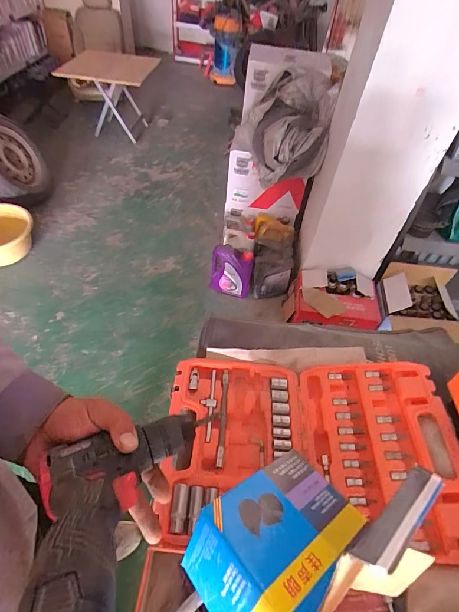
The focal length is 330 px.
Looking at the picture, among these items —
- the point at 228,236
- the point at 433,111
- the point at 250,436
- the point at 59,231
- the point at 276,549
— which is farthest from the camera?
the point at 59,231

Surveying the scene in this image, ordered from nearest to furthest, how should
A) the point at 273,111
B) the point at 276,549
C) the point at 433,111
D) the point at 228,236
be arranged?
the point at 276,549 < the point at 433,111 < the point at 273,111 < the point at 228,236

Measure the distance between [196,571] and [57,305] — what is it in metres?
1.745

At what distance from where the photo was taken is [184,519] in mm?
392

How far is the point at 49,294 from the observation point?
1818 mm

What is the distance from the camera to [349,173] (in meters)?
1.470

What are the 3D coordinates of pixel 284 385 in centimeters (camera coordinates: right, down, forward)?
(8.8, 12.6, 52.2)

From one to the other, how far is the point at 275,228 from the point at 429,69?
1006mm

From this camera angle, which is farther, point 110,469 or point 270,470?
point 270,470

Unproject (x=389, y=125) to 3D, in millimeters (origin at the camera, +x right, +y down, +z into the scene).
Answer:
(605, -681, 1243)

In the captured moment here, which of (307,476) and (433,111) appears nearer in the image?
(307,476)

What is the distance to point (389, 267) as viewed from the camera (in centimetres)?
173.2

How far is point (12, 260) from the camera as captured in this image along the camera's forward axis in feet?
6.506

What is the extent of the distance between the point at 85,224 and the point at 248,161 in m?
1.213

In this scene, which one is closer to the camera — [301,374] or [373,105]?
[301,374]

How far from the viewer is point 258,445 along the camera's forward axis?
1.545 ft

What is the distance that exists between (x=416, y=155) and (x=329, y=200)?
0.399 m

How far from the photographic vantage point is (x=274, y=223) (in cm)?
196.0

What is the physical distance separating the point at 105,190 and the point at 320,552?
276.7 cm

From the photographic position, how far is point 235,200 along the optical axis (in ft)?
6.602

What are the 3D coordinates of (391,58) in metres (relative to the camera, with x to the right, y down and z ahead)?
(0.486, -0.745, 0.987)

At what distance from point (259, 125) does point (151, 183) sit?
140.6 centimetres

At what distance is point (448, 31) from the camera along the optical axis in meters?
0.924
